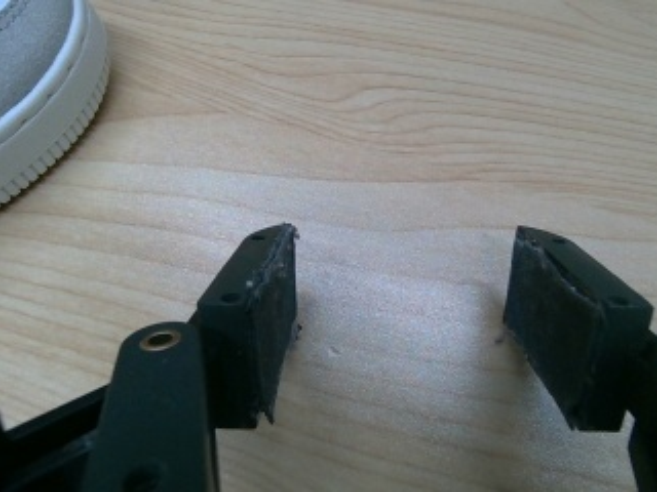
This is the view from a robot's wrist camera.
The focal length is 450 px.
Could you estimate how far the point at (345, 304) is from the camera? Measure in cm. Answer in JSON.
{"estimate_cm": 10.8}

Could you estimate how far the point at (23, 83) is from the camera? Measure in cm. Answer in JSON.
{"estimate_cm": 11.8}

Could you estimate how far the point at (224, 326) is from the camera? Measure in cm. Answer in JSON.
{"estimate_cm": 6.7}

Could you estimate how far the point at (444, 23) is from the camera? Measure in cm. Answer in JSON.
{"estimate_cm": 15.9}

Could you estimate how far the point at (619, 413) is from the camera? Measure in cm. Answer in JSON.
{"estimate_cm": 6.7}

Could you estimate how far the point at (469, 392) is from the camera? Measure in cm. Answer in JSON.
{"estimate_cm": 9.6}

